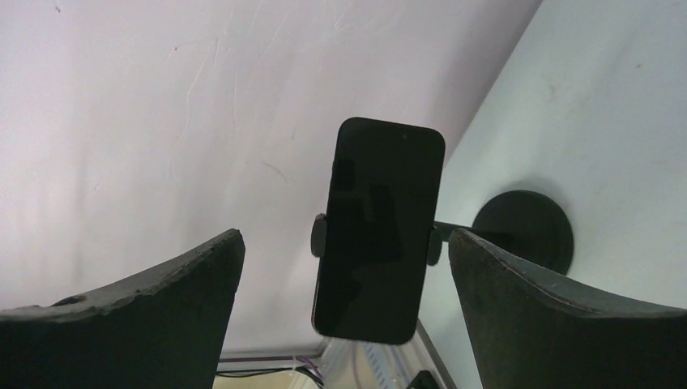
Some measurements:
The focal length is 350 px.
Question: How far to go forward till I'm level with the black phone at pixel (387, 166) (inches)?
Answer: Roughly 3.1 inches ahead of the tips.

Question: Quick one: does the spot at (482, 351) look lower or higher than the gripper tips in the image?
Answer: The spot at (482, 351) is lower in the image.

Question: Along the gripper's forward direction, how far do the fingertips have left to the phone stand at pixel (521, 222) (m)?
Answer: Roughly 0.118 meters.

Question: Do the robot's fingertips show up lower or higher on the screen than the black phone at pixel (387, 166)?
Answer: The robot's fingertips are lower in the shot.

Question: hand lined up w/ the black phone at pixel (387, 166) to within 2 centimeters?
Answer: No.

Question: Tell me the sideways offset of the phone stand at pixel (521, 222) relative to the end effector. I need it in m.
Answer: Something like 0.175 meters to the right.

